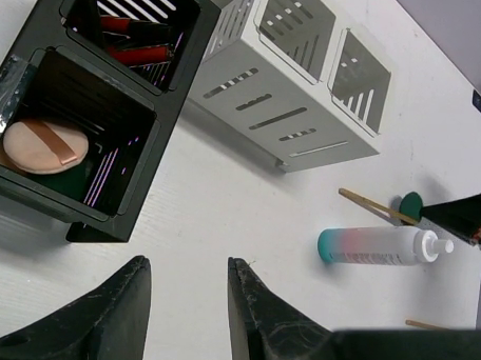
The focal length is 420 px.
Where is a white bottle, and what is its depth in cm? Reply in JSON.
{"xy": [404, 244], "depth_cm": 43.8}
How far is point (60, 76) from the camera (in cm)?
26.4
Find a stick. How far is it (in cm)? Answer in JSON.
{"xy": [350, 195], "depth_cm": 57.6}
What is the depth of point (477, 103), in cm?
80.6
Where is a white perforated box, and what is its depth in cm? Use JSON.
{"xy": [291, 74], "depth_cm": 34.3}
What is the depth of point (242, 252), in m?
0.47
